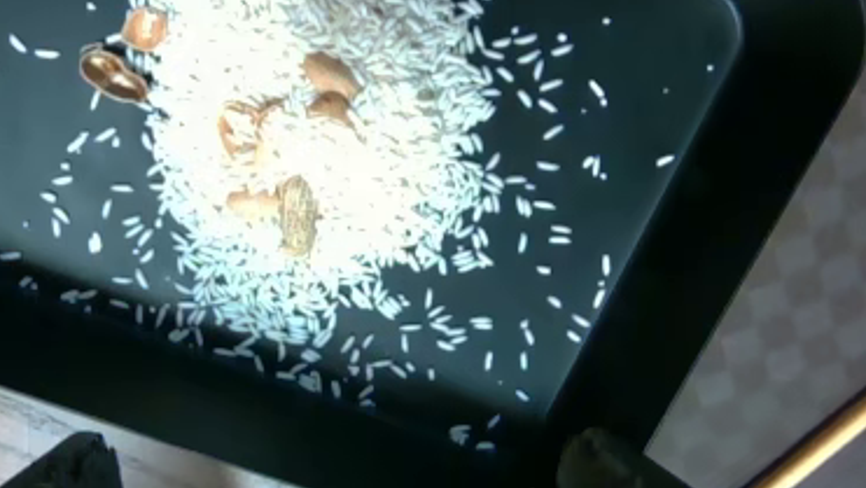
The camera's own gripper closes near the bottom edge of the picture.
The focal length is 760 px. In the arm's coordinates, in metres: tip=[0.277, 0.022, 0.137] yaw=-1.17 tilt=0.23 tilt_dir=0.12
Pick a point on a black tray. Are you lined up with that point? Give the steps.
Black tray: at (710, 15)
Going straight down, the gripper lands at: (302, 207)
Error right in the image ≈ 0.122 m
Error up in the image ≈ 0.058 m
Image right, in the arm's axes = (cos(yaw), sin(yaw)) = (cos(-1.17), sin(-1.17)) = (0.390, -0.921)
Image up, in the arm's axes = (-sin(yaw), cos(yaw)) = (0.921, 0.390)
Move = error right × image right + error up × image up = 0.122 × (0.390, -0.921) + 0.058 × (0.921, 0.390) = (0.101, -0.090) m
Target = tip + move = (0.277, 0.022) + (0.101, -0.090) = (0.378, -0.068) m
Distance to move = √(0.101² + (-0.090)²) = 0.135 m
Lined up (within 0.02 m)? 0.135 ≥ 0.02, so no
